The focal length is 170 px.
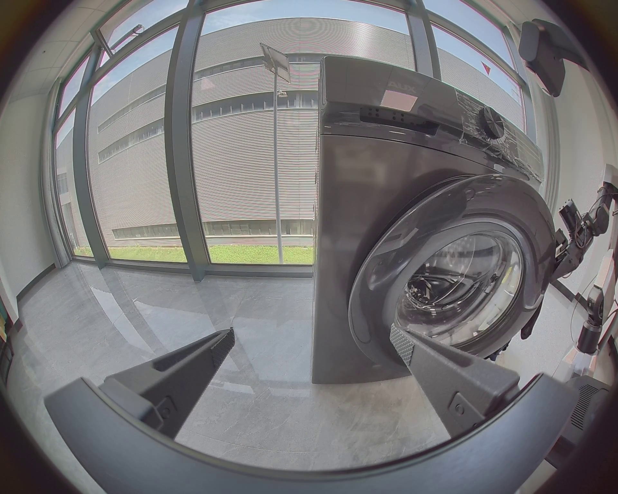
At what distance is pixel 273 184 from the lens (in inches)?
36.60

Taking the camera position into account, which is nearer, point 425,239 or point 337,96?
point 337,96

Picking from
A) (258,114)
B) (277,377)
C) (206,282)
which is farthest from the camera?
(206,282)

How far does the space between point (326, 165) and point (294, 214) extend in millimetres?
815

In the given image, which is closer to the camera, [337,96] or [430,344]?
[430,344]

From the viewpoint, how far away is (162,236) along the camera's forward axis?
3.441 feet

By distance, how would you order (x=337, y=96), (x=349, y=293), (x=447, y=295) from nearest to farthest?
(x=337, y=96)
(x=349, y=293)
(x=447, y=295)

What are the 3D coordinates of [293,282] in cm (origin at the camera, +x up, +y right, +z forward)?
(-22.9, -9.8, 105.1)

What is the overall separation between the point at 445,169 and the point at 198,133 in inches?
47.11

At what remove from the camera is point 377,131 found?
183mm

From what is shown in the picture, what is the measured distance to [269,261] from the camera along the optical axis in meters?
1.158

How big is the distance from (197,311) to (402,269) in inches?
38.75

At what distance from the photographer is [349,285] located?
287mm

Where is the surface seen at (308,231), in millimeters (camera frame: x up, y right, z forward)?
(98, -2, 1058)

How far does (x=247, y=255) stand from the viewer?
44.85 inches

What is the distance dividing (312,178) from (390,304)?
32.24 inches

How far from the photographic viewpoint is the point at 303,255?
113.4cm

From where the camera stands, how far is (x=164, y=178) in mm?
848

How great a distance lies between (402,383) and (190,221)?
1.363m

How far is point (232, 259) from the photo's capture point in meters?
1.153

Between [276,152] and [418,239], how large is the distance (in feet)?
2.898

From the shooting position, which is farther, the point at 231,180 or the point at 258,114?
the point at 231,180

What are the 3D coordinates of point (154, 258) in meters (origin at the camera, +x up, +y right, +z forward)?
(-0.097, -1.338, 1.139)
